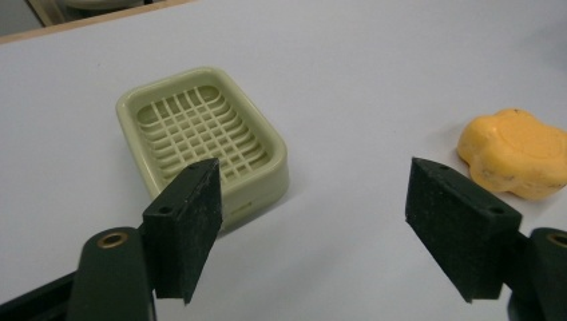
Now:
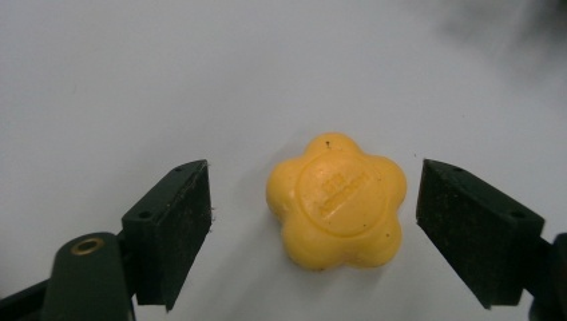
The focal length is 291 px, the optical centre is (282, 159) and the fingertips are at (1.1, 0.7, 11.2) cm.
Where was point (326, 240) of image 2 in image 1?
[520, 156]
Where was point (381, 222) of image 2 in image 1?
[559, 157]
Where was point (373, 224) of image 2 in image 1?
[555, 156]
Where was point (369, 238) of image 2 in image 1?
[552, 163]
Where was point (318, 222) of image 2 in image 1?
[515, 145]
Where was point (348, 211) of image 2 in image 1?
[537, 144]
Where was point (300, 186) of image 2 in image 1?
[500, 126]
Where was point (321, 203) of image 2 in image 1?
[516, 137]
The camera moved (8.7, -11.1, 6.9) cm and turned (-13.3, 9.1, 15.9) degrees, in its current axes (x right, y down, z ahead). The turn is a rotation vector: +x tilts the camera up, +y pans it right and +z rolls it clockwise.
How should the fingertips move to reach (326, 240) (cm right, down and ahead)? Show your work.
In image 1: (520, 156)
Lens distortion: small
Without the rotation = (520, 156) rotated by (13.3, -9.1, -15.9) degrees = (443, 35)
Shift in y = 35 - 240 = -205 px
Pixels from centre = 35 - 159 = -124 px
Depth = (focal length * move down - pixels from centre * move ahead) / shift = (291 * (-11.1) - (-124) * 6.9) / (-205) = (-3230.1 - (-855.6)) / (-205) = -2374.5 / (-205) = 11.6 cm
Right of the camera = (x - centre x) * depth / focal length = (326 - 282) * 11.6 / 291 = 1.8 cm
Down from the camera = (y - centre y) * depth / focal length = (240 - 159) * 11.6 / 291 = 3.2 cm
From the fingertips = (right, down, depth) - fingertips = (1.8, 3.2, 11.6) - (1.1, 0.7, 11.2) = (0.7, 2.5, 0.4) cm
Is that point where the fingertips would close? no
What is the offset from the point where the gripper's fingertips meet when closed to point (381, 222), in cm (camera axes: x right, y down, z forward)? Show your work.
In image 1: (559, 157)
Lens distortion: small
Without the rotation = (559, 157) rotated by (13.3, -9.1, -15.9) degrees = (475, 28)
Shift in y = 28 - 222 = -194 px
Pixels from centre = 28 - 159 = -131 px
Depth = (focal length * move down - pixels from centre * move ahead) / shift = (291 * (-11.1) - (-131) * 6.9) / (-194) = (-3230.1 - (-903.9)) / (-194) = -2326.2 / (-194) = 12.0 cm
Right of the camera = (x - centre x) * depth / focal length = (381 - 282) * 12.0 / 291 = 4.1 cm
Down from the camera = (y - centre y) * depth / focal length = (222 - 159) * 12.0 / 291 = 2.6 cm
From the fingertips = (right, down, depth) - fingertips = (4.1, 2.6, 12.0) - (1.1, 0.7, 11.2) = (3.0, 1.9, 0.8) cm
Is that point where the fingertips would close? no
